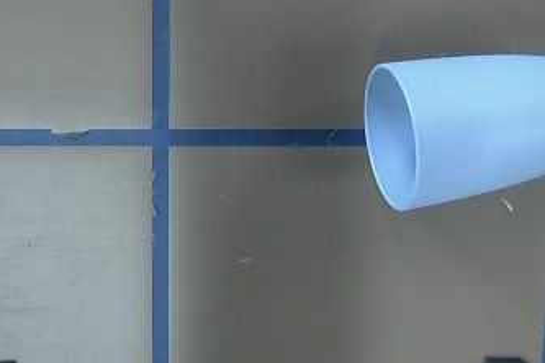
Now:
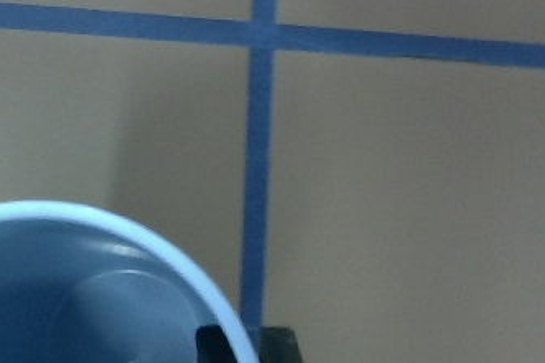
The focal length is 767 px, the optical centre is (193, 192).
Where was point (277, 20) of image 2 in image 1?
out of view
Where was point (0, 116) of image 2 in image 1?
out of view
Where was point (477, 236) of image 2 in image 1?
out of view
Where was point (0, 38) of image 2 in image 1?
out of view
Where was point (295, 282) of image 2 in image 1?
out of view
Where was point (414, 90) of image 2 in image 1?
out of view
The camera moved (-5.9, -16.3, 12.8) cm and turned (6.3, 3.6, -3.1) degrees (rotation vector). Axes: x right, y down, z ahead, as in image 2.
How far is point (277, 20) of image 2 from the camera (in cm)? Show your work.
Same point in image 1: out of view, so can't triangulate
Estimated depth ≈ 29.9 cm
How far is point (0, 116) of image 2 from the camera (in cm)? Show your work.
Same point in image 1: out of view, so can't triangulate
Estimated depth ≈ 29.6 cm
